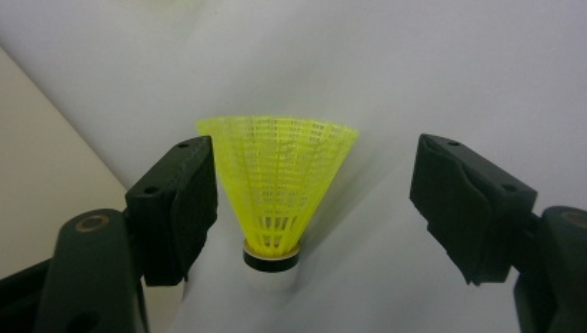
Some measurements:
Compute the depth of point (52, 96) in camera coordinates. Report lengths in centimetres. Leave out the unit.
18.1

How far is the white worktop at pixel (420, 67) from where the picture was taken? Report lengths in centimetres. Leave out the unit.
15.2

I need the actual distance from point (49, 145) to the white worktop at pixel (420, 67), not the on-screen one. Report lengths in centimetres. Leave out the unit.
20.6

What's nearer the camera in this picture, point (49, 145) or point (494, 160)?
point (494, 160)

